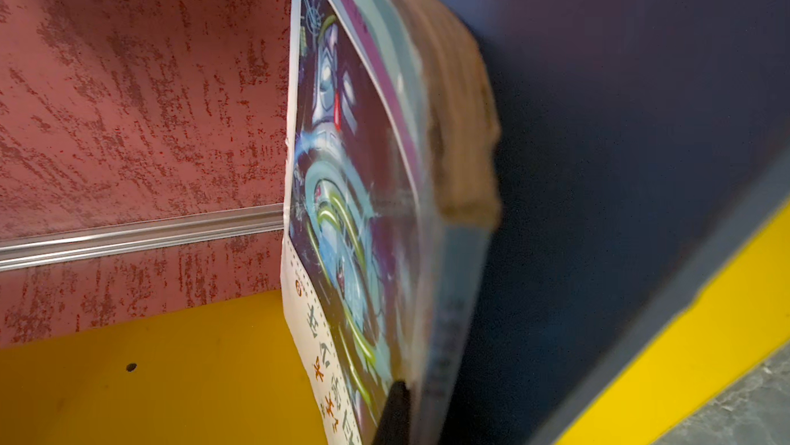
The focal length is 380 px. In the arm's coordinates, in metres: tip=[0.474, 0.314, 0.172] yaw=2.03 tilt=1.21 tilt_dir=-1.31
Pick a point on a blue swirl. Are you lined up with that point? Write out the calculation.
Blue swirl: pixel (348, 183)
Going straight down, the gripper lands at: (766, 286)
Error right in the picture ≈ -0.065 m
Error up in the picture ≈ 0.035 m
Picture right, in the arm's axes = (cos(yaw), sin(yaw)) = (cos(2.03), sin(2.03)) = (-0.443, 0.896)
Picture up, in the arm's axes = (-sin(yaw), cos(yaw)) = (-0.896, -0.443)
Move = error right · picture right + error up · picture up = -0.065 · (-0.443, 0.896) + 0.035 · (-0.896, -0.443) = (-0.003, -0.074) m
New position = tip + move = (0.474, 0.314) + (-0.003, -0.074) = (0.471, 0.240) m
Length of the move = √((-0.003)² + (-0.074)²) = 0.074 m
Lined up (within 0.02 m)? 0.074 ≥ 0.02, so no
